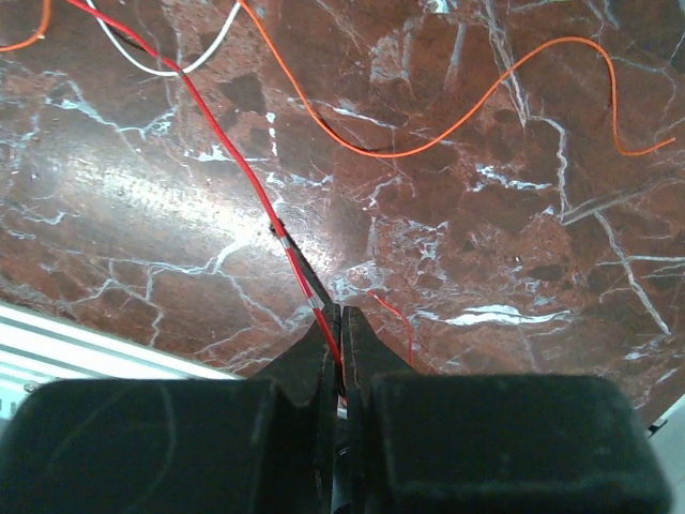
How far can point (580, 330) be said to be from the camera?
13.50 inches

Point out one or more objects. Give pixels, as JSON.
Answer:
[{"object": "orange wire", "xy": [385, 155]}, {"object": "red wire", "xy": [230, 150]}]

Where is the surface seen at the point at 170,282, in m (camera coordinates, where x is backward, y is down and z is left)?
(-0.321, 0.017, 0.134)

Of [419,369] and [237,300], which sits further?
[419,369]

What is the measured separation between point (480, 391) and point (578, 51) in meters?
0.289

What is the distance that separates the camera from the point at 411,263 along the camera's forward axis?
31.5cm

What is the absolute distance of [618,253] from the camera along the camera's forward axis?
0.313 meters

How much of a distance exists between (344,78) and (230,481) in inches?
10.13

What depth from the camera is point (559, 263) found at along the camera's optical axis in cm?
31.6

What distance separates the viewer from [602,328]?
1.125 feet

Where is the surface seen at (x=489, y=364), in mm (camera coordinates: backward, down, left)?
(-359, 90, -124)

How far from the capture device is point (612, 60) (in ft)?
0.833

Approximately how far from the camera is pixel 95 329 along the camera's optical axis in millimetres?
341

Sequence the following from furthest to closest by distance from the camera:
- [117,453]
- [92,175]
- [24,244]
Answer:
[24,244] > [92,175] > [117,453]

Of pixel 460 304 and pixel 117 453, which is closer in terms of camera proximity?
pixel 117 453

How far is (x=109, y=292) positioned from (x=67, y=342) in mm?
66

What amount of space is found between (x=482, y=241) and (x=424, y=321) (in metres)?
0.080

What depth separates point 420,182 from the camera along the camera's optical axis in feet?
0.943
